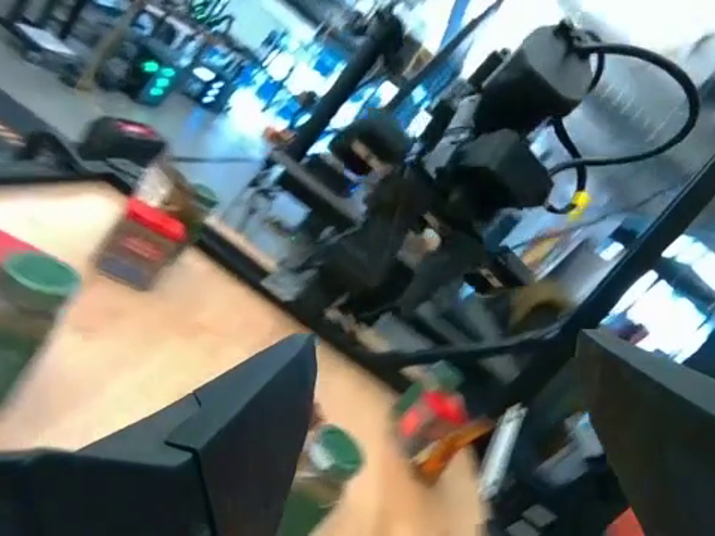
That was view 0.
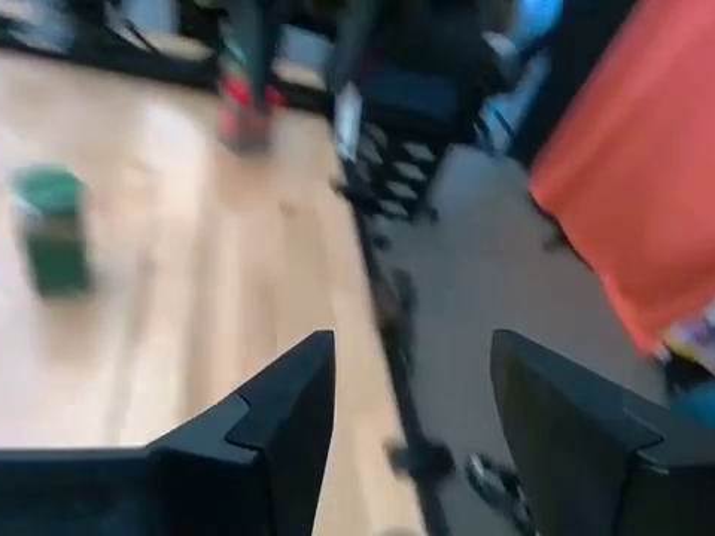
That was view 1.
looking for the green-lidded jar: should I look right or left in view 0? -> Left.
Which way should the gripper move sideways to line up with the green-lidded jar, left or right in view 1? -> Left.
